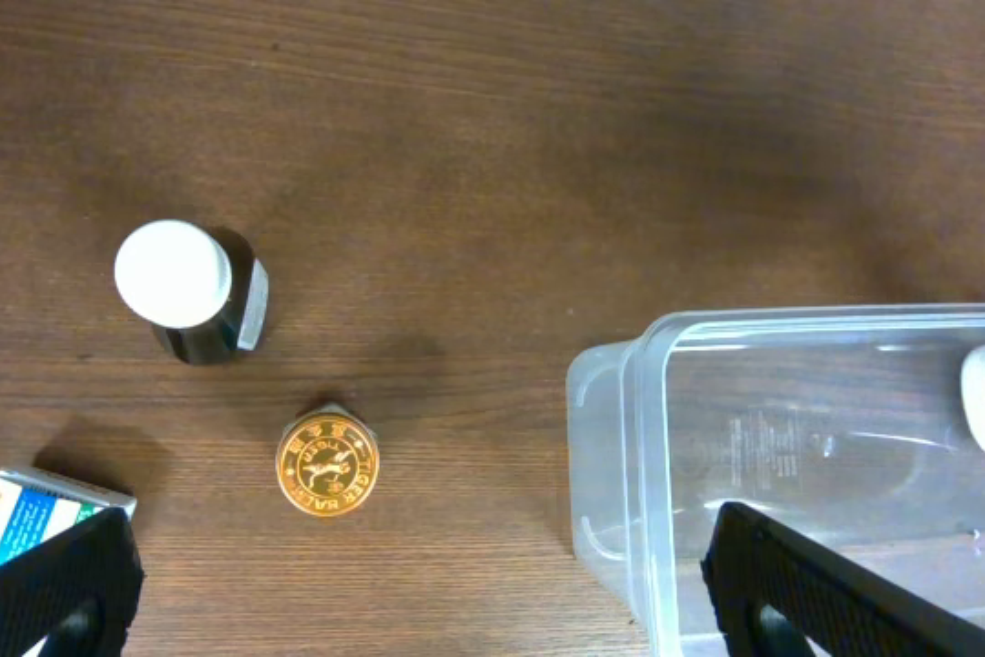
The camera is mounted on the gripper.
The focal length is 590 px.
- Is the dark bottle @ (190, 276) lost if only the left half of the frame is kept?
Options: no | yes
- no
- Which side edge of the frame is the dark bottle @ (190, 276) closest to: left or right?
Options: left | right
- left
